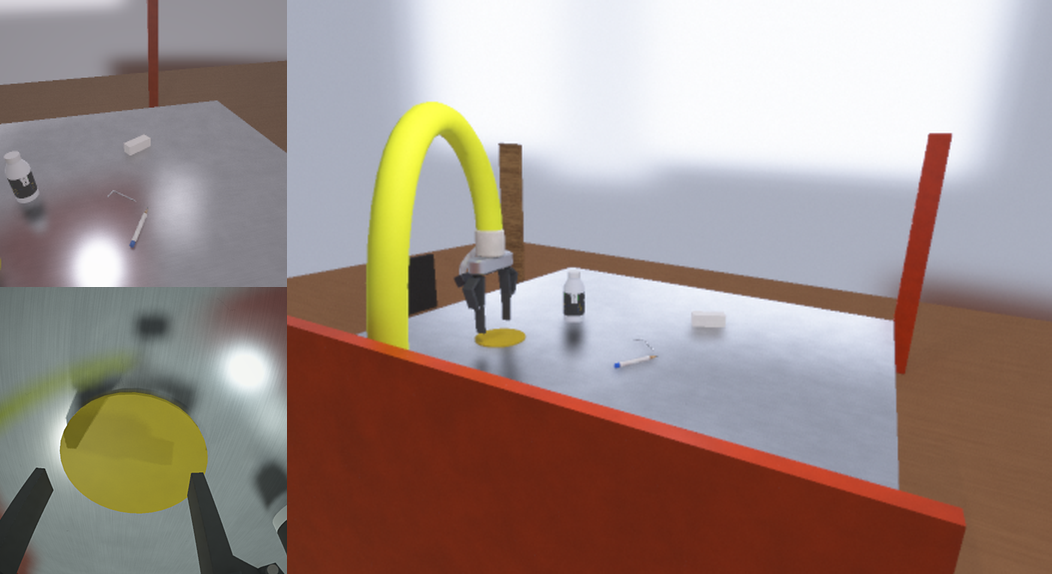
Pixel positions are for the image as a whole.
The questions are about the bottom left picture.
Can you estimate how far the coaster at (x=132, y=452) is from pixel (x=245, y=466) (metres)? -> 0.084 metres
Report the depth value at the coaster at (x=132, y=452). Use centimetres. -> 12.1 centimetres
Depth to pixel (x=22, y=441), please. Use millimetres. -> 126 millimetres
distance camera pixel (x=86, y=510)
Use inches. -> 6.3 inches
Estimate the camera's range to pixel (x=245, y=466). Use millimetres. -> 129 millimetres
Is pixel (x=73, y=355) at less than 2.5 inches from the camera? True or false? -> false
